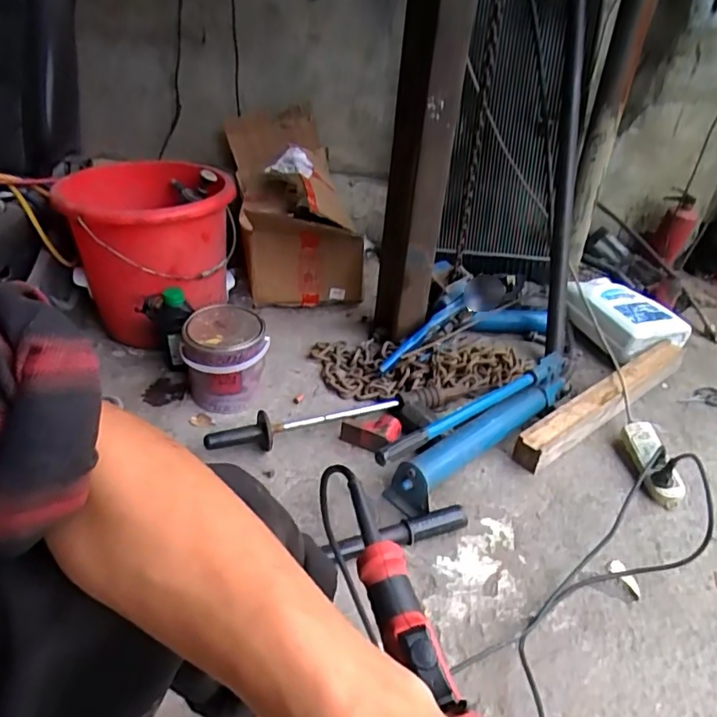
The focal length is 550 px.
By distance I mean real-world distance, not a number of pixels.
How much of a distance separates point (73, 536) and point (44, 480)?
1.49 inches

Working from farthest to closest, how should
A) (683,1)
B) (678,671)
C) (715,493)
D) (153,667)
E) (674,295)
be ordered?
1. (674,295)
2. (683,1)
3. (715,493)
4. (678,671)
5. (153,667)

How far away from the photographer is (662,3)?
1.130m

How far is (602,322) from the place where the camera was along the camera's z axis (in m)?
1.312

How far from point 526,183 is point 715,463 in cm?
83.8

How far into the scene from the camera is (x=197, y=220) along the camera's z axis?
3.683 feet

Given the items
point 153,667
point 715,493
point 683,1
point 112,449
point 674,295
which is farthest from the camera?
point 674,295

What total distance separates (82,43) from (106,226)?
946mm

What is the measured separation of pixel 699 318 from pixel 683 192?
339 mm

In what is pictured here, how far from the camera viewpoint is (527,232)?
1547 mm

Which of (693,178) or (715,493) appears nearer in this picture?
(715,493)

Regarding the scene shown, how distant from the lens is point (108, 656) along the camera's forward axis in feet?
0.977

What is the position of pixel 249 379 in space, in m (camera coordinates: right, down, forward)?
(-0.211, 0.040, 1.069)

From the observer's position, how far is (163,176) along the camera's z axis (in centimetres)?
130.4

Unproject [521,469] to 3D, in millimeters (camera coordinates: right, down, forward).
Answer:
(305, 208, 1035)

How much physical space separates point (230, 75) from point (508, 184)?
2.648 ft

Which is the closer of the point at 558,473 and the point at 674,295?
the point at 558,473

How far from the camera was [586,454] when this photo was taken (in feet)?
3.513

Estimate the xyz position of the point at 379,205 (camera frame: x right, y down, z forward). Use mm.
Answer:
(65, -463, 1666)

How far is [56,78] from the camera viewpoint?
125.9 cm

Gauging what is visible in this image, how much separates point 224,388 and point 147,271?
0.284 m

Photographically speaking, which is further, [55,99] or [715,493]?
[55,99]

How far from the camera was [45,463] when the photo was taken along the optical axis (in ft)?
0.751
